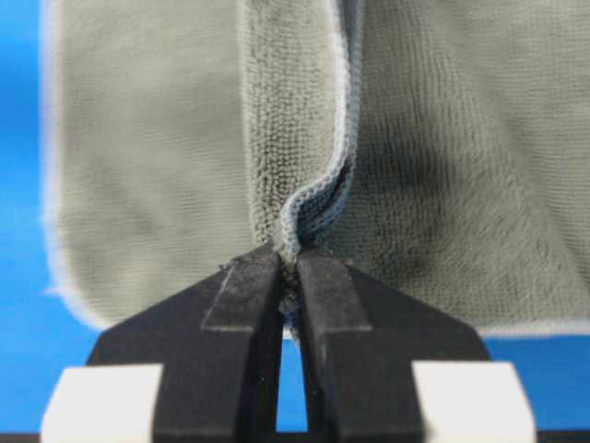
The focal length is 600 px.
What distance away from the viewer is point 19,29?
0.24m

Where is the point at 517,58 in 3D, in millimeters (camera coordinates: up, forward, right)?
(59, 206, 78)

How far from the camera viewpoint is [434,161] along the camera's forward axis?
0.20 metres

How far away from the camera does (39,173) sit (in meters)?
0.24

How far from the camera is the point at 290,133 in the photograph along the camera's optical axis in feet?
0.56

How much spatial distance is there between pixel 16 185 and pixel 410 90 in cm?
15.7

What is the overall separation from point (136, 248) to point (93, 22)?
0.09 meters

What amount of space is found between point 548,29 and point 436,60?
1.66 inches

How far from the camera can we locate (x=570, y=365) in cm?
19.9

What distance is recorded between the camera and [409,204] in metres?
0.20

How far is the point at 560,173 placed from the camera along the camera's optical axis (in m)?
0.20

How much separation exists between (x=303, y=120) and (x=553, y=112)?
9.1 cm

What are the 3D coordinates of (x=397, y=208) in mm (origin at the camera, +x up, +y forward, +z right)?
(7, 196, 35)

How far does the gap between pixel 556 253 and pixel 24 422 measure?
0.21 m

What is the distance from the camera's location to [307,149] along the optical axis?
0.17 m

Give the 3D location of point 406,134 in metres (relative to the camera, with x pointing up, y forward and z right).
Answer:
(0.032, 0.198, 0.038)

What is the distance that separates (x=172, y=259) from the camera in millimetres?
221

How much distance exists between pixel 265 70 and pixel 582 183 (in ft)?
0.36
